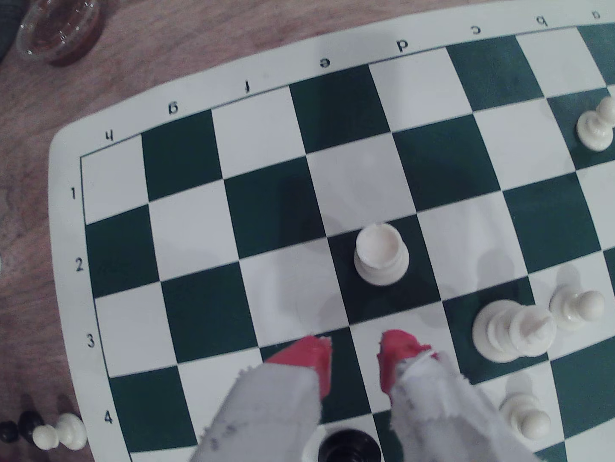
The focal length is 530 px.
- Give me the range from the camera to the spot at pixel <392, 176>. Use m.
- 0.214 m
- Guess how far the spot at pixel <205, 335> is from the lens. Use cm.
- 21.3 cm
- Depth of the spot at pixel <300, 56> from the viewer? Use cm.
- 23.5 cm
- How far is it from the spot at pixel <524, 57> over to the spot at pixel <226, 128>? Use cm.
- 14.2 cm
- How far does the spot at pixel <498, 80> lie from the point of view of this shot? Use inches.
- 8.5 in
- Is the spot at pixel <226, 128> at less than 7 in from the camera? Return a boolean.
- false
